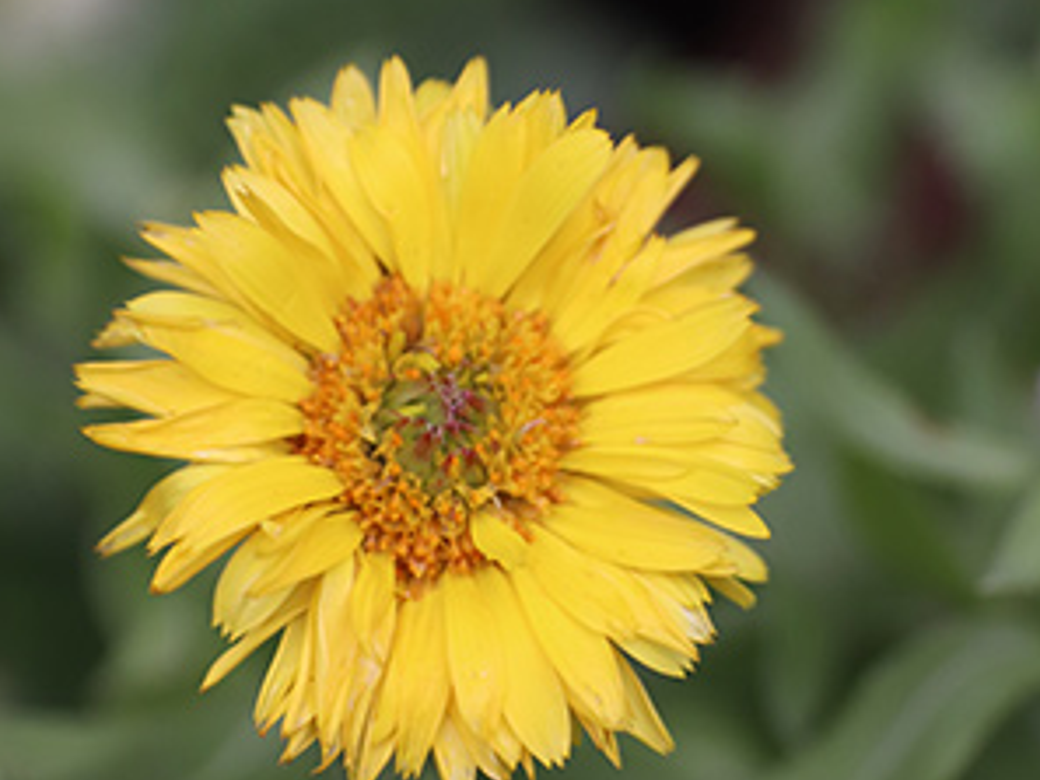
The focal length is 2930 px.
Where along the depth axis is the flower disc, counting from the camera?
Answer:
21.8 cm
What's the distance from my viewpoint to the flower center?
Answer:
21.9 cm
does the camera sit more than 30 cm from the leaf at pixel 842,767
Answer:
No
Report the depth value at the spot at 597,278.
Answer:
21.4 cm
